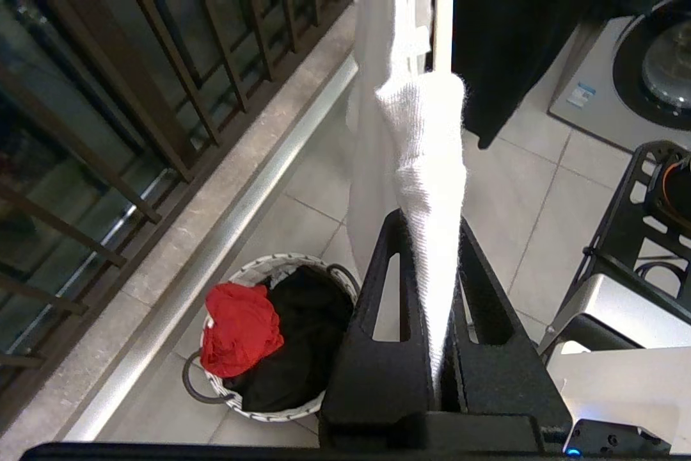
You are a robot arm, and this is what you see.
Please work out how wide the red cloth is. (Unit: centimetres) Approx. 16.6 cm
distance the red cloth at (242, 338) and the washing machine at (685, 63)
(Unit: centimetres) Approx. 149.6 cm
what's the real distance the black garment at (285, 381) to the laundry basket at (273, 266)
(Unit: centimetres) Approx. 27.3 cm
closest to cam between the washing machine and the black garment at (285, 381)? The black garment
